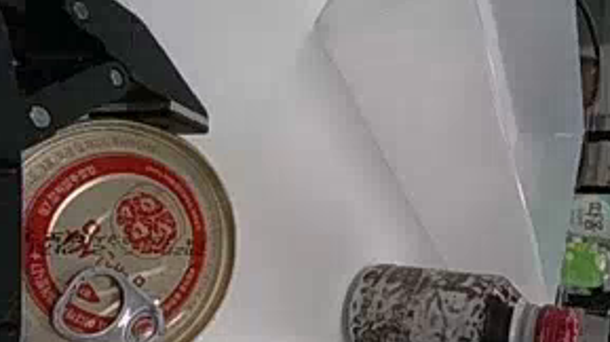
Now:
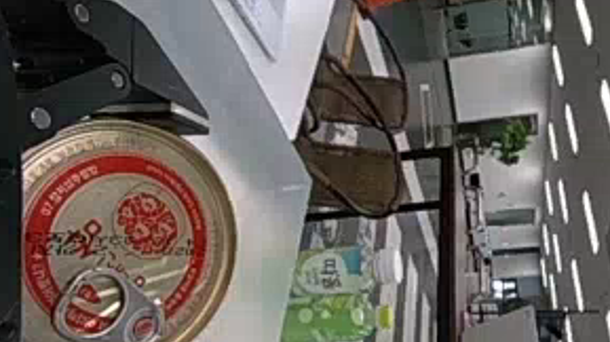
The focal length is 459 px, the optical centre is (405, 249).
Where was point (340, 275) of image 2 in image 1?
[606, 220]
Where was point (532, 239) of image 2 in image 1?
out of view
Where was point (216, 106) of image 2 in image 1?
[541, 52]
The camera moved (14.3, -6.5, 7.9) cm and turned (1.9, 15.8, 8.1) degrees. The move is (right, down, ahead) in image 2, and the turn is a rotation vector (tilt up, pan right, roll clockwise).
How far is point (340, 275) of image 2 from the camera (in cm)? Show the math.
Same point in image 1: (606, 220)
Lens distortion: small
Corrected for the turn = (606, 220) rotated by (-1.9, -15.8, -8.1) degrees = (464, 220)
Shift in x = 464 - 340 = 124 px
Pixels from centre = 464 - 405 = 59 px
Depth = (focal length * move right - pixels from centre * move ahead) / shift = (459 * 14.3 - 59 * 7.9) / 124 = (6563.7 - 466.1) / 124 = 6097.6 / 124 = 49.2 cm
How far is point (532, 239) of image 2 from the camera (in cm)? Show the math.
Same point in image 1: out of view, so can't triangulate
Depth by eye ~ 738.7 cm
